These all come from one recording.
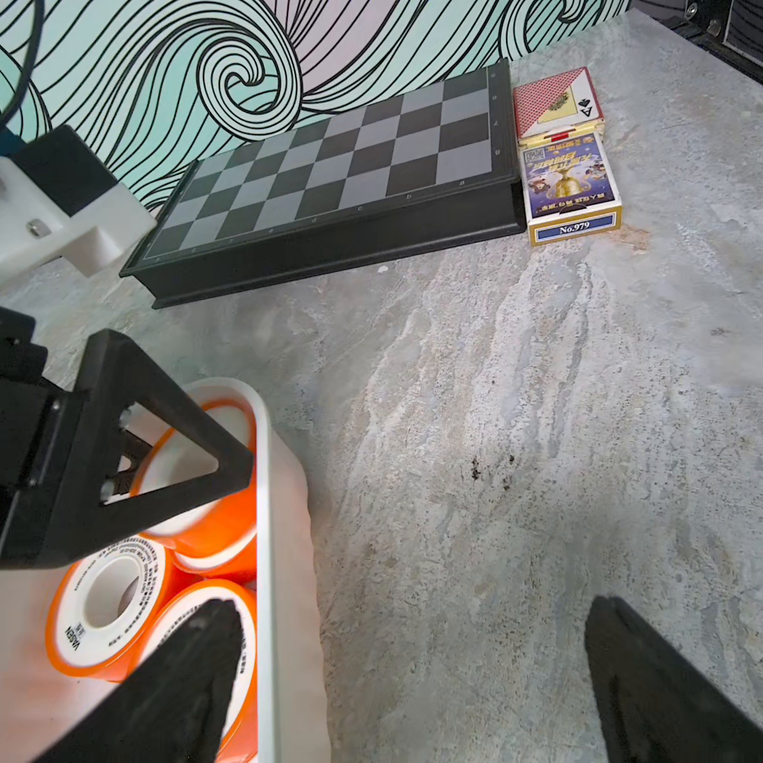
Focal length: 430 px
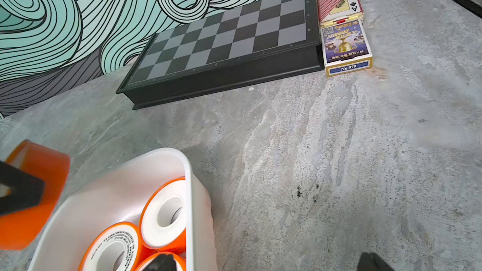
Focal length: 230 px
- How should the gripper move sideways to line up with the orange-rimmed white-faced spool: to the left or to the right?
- left
